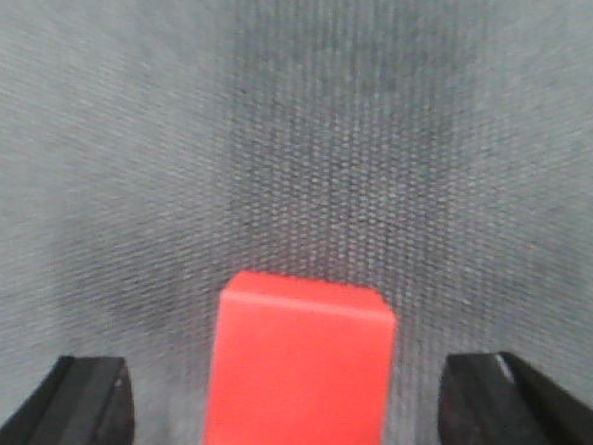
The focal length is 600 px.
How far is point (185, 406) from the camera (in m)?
0.160
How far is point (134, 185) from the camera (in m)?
0.158
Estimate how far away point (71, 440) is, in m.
0.089
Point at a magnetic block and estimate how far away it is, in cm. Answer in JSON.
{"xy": [300, 372], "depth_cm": 11.9}
